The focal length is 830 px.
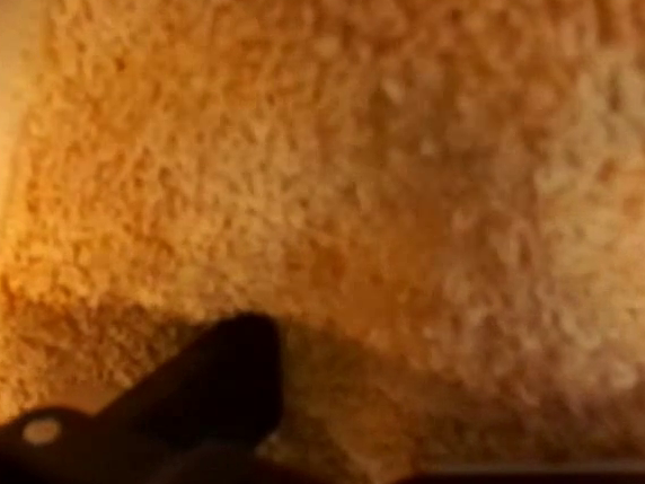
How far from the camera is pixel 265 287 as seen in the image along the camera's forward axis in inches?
5.26

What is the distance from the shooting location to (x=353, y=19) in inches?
4.30

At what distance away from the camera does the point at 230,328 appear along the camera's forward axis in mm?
132

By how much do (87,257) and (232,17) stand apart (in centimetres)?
4.8

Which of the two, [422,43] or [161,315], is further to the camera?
[161,315]

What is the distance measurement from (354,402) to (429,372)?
14mm

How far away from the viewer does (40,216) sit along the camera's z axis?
0.435ft

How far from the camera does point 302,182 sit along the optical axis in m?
0.123

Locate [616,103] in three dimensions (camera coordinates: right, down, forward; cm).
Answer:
(3.9, -1.8, 10.8)

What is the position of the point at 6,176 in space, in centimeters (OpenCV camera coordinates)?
(-5.0, -1.0, 13.0)

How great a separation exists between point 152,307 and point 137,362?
1.2 cm

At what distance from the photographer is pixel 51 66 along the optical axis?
0.121 m

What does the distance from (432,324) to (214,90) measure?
0.049 metres

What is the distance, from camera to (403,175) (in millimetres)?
120

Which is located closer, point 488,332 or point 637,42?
point 637,42

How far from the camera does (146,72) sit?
11.9 cm

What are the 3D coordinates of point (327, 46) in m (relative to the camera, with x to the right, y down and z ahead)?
(0.001, -0.027, 0.112)

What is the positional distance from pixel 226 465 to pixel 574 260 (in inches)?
2.31

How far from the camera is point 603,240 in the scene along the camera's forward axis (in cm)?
11.8

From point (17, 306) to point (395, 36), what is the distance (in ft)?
0.257
